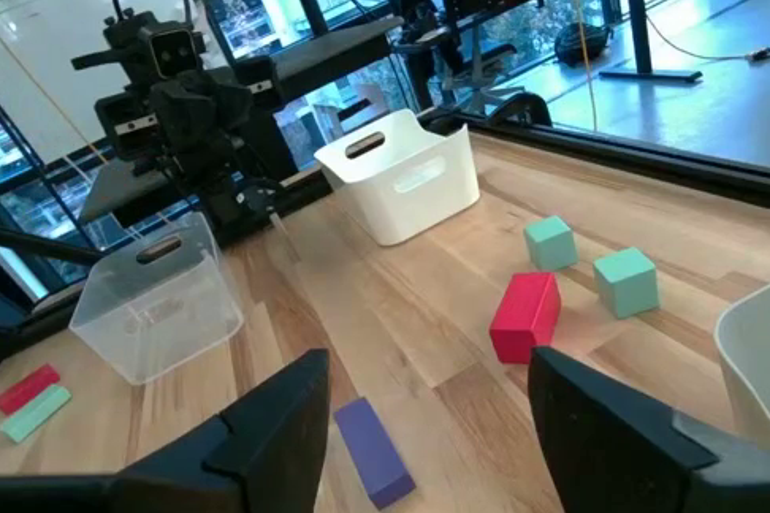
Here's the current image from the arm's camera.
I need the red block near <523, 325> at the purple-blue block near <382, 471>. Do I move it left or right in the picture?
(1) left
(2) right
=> 1
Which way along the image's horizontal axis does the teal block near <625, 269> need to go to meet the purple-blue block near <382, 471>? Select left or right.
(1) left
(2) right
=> 1
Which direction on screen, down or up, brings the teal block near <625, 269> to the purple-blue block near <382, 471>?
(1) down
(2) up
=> 1
